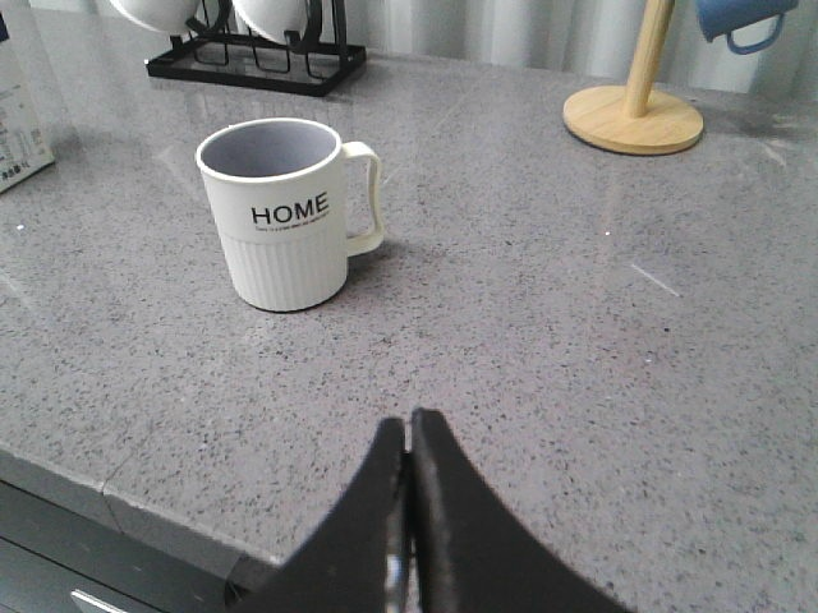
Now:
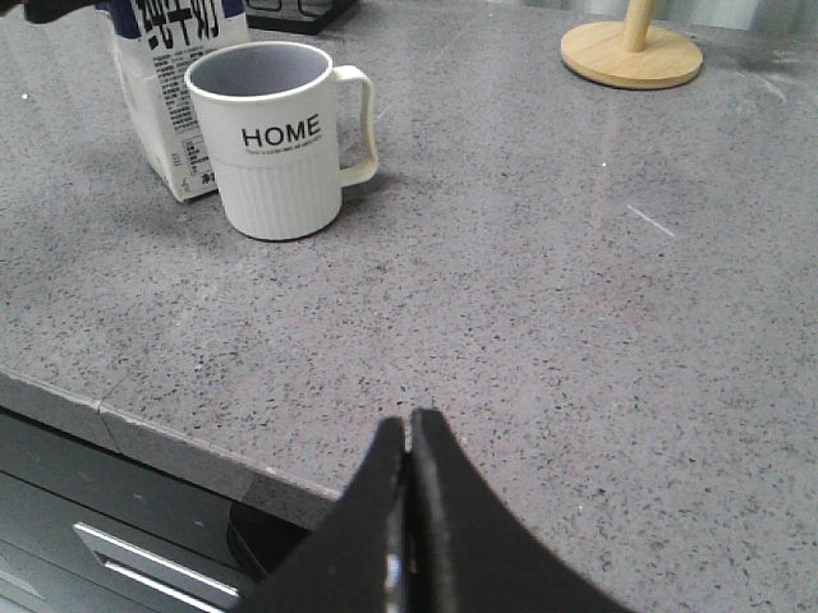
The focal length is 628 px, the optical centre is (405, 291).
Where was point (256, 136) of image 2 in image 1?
[265, 214]
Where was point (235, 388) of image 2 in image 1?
[239, 470]
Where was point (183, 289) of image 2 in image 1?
[189, 362]
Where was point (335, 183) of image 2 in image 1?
[342, 255]
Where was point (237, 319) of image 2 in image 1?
[242, 395]
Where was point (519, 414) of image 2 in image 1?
[526, 500]
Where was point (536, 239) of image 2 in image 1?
[541, 311]
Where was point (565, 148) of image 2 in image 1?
[569, 216]
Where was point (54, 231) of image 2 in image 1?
[62, 301]
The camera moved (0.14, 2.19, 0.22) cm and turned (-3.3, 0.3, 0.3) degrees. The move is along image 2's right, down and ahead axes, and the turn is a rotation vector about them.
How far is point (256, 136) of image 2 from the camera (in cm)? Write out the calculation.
Same point in image 1: (265, 214)
Lens distortion: small
With the camera's turn undone = (265, 214) rotated by (3.3, -0.3, -0.3) degrees = (260, 178)
Disparity in y = 178 − 136 = 42 px
Pixels from centre = 178 − 291 = -113 px
Depth = (focal length × move down − pixels from centre × move ahead) / disparity = (628 × 2.19 − (-113) × 0.22) / 42 = (1375.32 − (-24.86)) / 42 = 1400.18 / 42 = 33.3 cm
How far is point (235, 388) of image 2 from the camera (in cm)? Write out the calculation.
Same point in image 1: (239, 470)
Lens distortion: small
With the camera's turn undone = (239, 470) rotated by (3.3, -0.3, -0.3) degrees = (239, 433)
Disparity in y = 433 − 388 = 45 px
Pixels from centre = 433 − 291 = 142 px
Depth = (focal length × move down − pixels from centre × move ahead) / disparity = (628 × 2.19 − 142 × 0.22) / 45 = (1375.32 − 31.24) / 45 = 1344.08 / 45 = 29.9 cm
